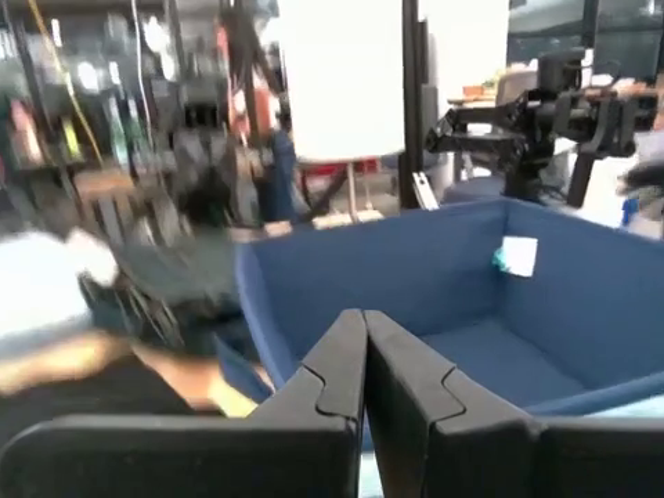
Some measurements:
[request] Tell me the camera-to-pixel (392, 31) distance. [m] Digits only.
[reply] 0.545
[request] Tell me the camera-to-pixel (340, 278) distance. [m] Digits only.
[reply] 0.413
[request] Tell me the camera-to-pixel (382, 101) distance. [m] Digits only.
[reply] 0.571
